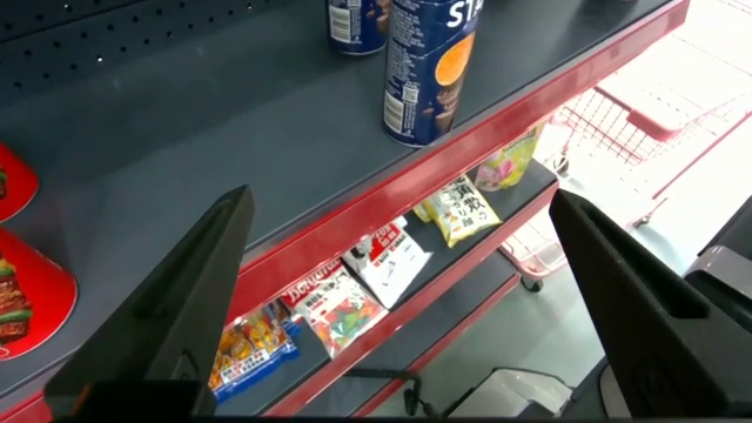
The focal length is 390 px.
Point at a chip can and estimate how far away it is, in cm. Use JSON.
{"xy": [431, 27], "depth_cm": 27.1}
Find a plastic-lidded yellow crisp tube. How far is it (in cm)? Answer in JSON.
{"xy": [461, 212], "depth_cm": 78.7}
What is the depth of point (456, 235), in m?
0.764
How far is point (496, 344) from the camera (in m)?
1.171
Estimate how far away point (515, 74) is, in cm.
40.5
